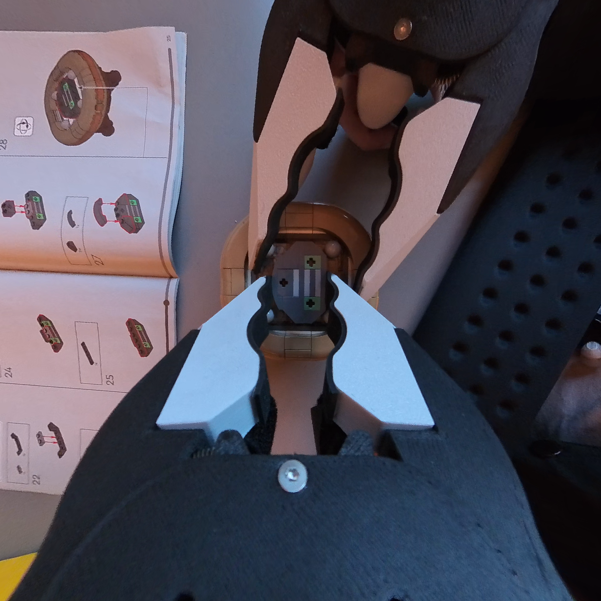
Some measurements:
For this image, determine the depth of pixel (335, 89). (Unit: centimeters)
Approx. 10.4 cm.

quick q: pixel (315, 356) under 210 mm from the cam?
Yes.

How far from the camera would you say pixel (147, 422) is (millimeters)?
Approx. 64 mm.

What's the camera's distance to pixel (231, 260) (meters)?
Approx. 0.151 m.

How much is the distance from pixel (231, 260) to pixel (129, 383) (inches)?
Approx. 6.0 in.

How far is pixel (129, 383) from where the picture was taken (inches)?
Approx. 8.4 in.

